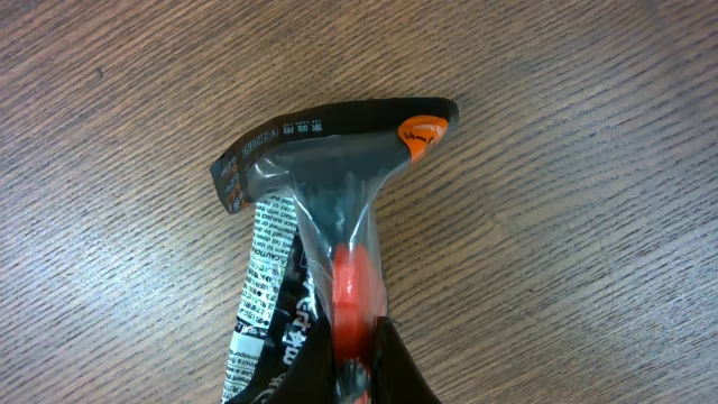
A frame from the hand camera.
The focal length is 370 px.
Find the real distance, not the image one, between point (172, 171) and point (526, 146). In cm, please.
Around 12.1 centimetres.
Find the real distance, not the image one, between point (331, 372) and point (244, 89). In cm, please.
Around 9.3 centimetres.
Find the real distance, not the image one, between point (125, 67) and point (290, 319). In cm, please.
Around 10.2 centimetres.
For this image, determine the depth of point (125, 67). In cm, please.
Around 12.3 centimetres.
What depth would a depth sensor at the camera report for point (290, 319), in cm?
Around 9.7 centimetres.
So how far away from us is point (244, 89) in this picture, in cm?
Around 12.3 centimetres.
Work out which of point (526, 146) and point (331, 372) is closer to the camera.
Point (331, 372).
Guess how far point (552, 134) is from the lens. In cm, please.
Around 12.2 centimetres.
